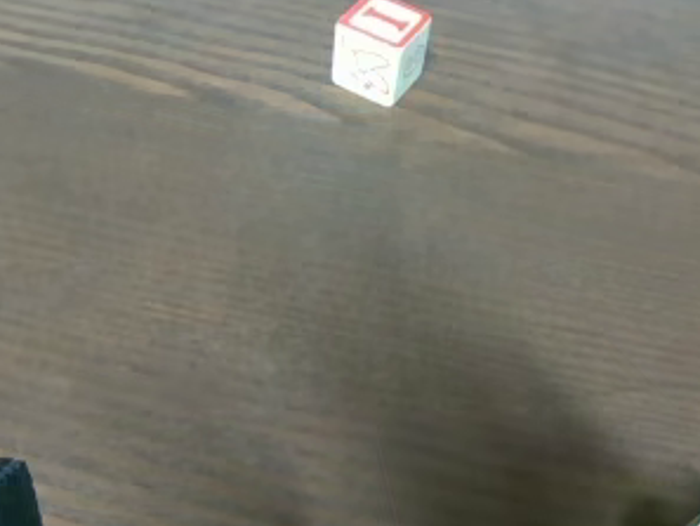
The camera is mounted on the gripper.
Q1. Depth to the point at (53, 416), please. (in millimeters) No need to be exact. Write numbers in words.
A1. Two hundred twenty-five millimetres

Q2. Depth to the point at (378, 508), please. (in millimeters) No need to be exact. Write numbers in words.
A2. Two hundred sixteen millimetres

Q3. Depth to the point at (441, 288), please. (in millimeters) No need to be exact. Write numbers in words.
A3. Two hundred sixty-three millimetres

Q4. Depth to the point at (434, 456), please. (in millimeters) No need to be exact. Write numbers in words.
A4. Two hundred twenty-six millimetres

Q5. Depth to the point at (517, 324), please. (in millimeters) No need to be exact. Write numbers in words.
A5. Two hundred fifty-six millimetres

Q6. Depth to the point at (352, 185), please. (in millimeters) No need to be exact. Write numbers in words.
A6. Two hundred eighty-nine millimetres

